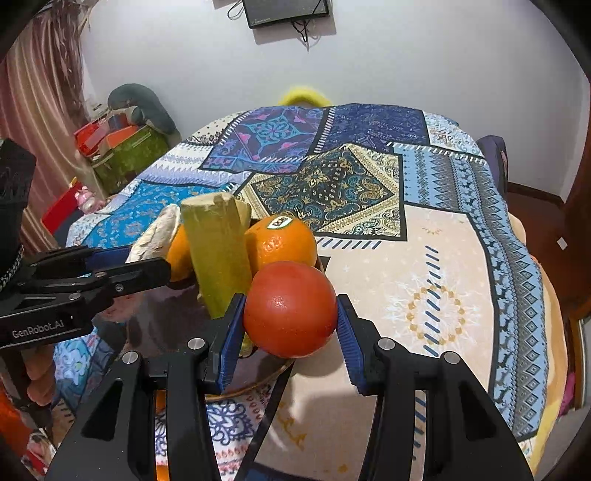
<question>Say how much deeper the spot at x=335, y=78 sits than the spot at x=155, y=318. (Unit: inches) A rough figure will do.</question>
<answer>29</answer>
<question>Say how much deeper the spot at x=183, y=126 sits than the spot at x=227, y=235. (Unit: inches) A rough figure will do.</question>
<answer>46</answer>
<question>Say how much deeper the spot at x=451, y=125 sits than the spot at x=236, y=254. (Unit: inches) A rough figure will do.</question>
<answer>7</answer>
